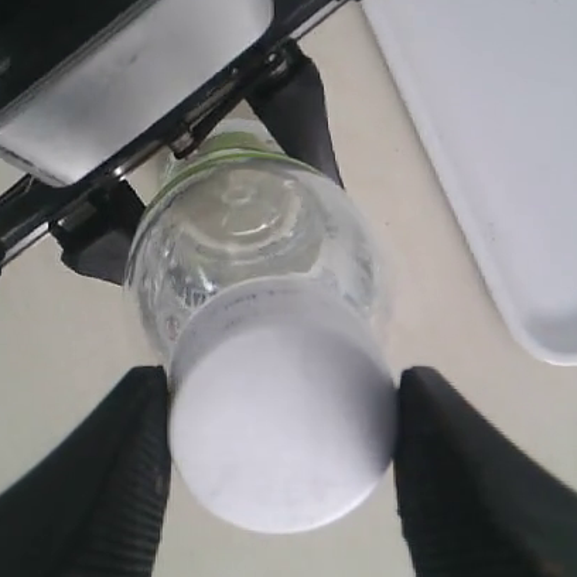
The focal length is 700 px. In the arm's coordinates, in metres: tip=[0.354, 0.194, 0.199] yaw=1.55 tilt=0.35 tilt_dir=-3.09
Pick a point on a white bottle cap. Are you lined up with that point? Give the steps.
White bottle cap: at (279, 424)
Where the gripper would land: (282, 291)
Error right in the picture: about -0.001 m
Error up in the picture: about 0.006 m (measured in the arm's xy plane; from this camera angle, the point appears below the landing spot)
Picture right, in the arm's axes = (cos(yaw), sin(yaw)) = (cos(1.55), sin(1.55)) = (0.021, 1.000)
Picture up, in the arm's axes = (-sin(yaw), cos(yaw)) = (-1.000, 0.021)
Move = error right * picture right + error up * picture up = -0.001 * (0.021, 1.000) + 0.006 * (-1.000, 0.021) = (-0.006, -0.001) m
Goal = tip + move = (0.354, 0.194) + (-0.006, -0.001) = (0.348, 0.193) m
Length of the move = sqrt((-0.006)^2 + (-0.001)^2) = 0.006 m
Lined up (within 0.02 m)? 0.006 < 0.02, so yes
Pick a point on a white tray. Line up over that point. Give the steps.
White tray: at (562, 99)
Where the gripper would land: (282, 291)
Error right in the picture: about 0.135 m
Error up in the picture: about 0.097 m
Picture right, in the arm's axes = (cos(yaw), sin(yaw)) = (cos(1.55), sin(1.55)) = (0.021, 1.000)
Picture up, in the arm's axes = (-sin(yaw), cos(yaw)) = (-1.000, 0.021)
Move = error right * picture right + error up * picture up = 0.135 * (0.021, 1.000) + 0.097 * (-1.000, 0.021) = (-0.094, 0.137) m
Goal = tip + move = (0.354, 0.194) + (-0.094, 0.137) = (0.260, 0.331) m
Length of the move = sqrt((-0.094)^2 + 0.137^2) = 0.166 m
Lined up to begin with (within 0.02 m)? 0.166 >= 0.02, so no
